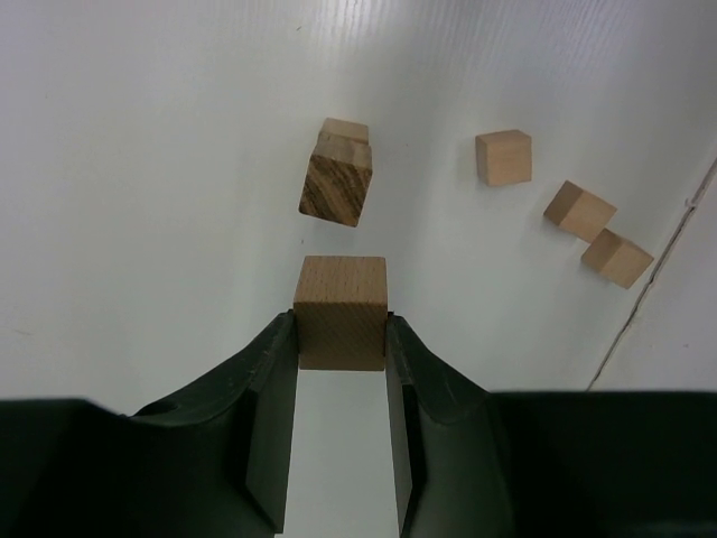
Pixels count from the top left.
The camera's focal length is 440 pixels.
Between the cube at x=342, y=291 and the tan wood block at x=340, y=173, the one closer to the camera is the cube.
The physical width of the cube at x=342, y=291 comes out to 3 centimeters.
